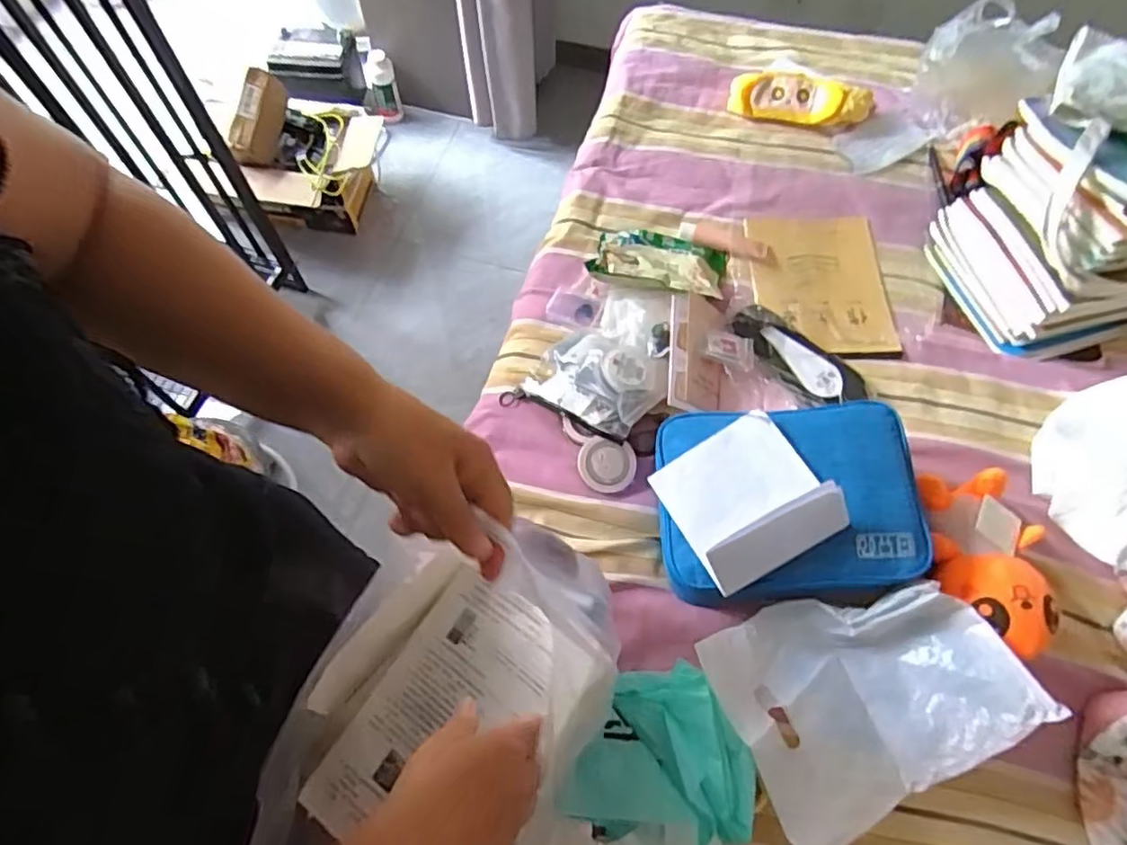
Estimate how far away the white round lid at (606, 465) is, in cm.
77.3
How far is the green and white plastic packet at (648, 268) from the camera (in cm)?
88.1
